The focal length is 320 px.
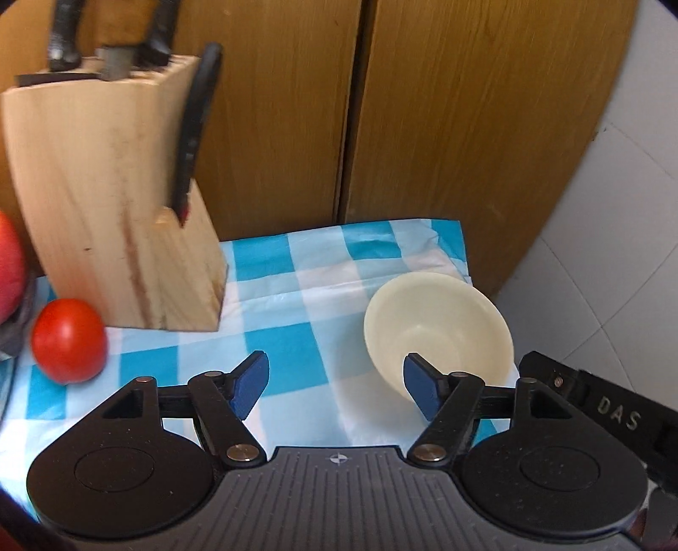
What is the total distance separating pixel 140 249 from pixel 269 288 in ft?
0.42

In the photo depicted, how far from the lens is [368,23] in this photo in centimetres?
17.5

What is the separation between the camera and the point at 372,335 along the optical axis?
21.0cm

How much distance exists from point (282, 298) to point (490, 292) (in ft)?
1.56

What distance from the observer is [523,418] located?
66 millimetres

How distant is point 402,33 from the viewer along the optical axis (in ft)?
0.60

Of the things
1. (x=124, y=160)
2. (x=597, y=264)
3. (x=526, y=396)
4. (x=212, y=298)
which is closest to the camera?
(x=526, y=396)

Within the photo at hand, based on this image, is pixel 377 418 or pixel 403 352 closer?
pixel 377 418

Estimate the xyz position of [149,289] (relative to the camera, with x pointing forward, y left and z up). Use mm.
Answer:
(199, 136, -2)

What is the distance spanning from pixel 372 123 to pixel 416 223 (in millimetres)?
137

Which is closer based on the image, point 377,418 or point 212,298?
point 377,418

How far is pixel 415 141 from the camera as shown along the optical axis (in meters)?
0.27

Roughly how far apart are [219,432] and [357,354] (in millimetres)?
184

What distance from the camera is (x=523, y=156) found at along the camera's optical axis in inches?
12.49

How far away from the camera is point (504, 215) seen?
400mm

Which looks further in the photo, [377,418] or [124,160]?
[377,418]

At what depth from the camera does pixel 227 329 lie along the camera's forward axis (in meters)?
0.25

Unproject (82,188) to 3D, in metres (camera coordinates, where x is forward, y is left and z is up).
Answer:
(0.130, 0.145, 0.056)

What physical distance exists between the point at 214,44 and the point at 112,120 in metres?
0.06

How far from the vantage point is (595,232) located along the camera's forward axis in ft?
1.18

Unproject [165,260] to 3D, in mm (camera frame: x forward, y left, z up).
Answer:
(182, 112, 17)

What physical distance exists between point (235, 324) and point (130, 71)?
20.2 centimetres

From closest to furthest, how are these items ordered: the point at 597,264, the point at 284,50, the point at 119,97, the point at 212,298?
the point at 119,97 → the point at 284,50 → the point at 212,298 → the point at 597,264
